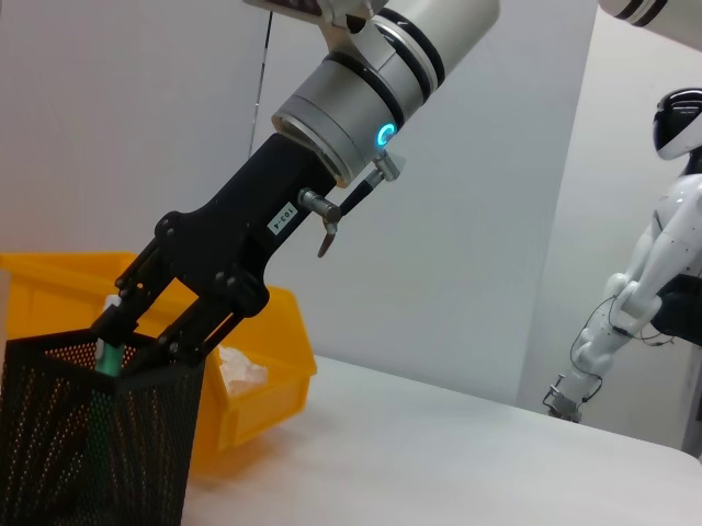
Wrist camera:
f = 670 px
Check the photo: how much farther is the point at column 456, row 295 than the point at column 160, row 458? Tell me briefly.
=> 18.5 in more distance.
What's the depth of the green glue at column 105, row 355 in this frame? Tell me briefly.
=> About 14.7 in.
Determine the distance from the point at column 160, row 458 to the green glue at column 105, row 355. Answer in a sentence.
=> My estimate is 2.7 in.
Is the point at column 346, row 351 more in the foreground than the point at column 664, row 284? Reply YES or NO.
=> YES.
